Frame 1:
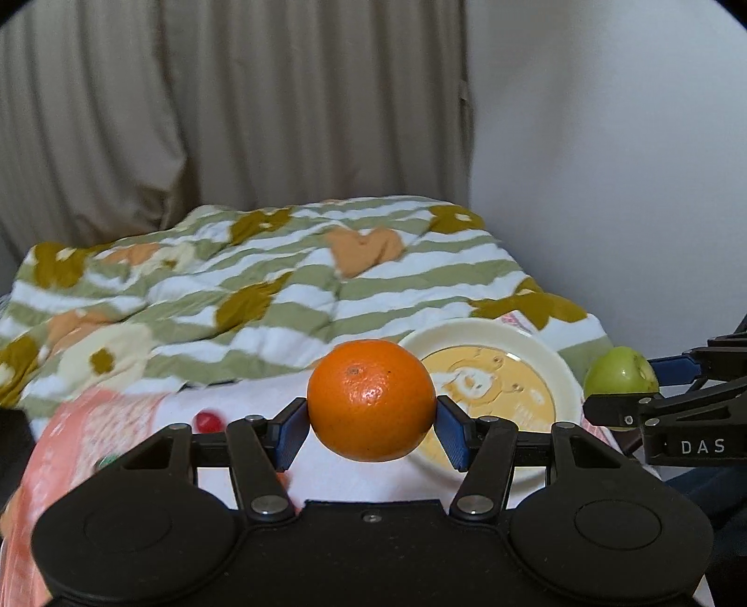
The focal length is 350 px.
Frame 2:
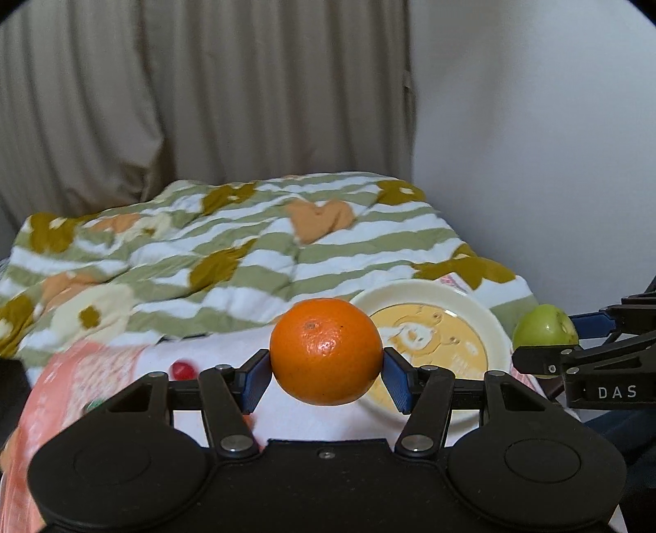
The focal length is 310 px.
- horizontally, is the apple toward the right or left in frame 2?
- right
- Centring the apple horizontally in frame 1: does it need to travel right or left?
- left
